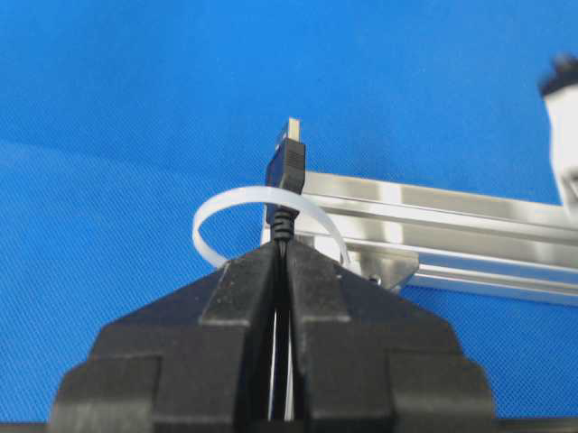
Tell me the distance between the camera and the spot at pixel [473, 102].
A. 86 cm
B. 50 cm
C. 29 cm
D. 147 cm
C. 29 cm
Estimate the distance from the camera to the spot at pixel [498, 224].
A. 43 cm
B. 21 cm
B. 21 cm
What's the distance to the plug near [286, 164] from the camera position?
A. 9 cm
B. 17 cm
B. 17 cm
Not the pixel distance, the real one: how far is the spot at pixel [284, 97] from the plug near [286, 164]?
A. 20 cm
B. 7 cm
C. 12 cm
C. 12 cm
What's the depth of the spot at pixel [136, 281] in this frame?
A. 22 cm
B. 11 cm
A. 22 cm
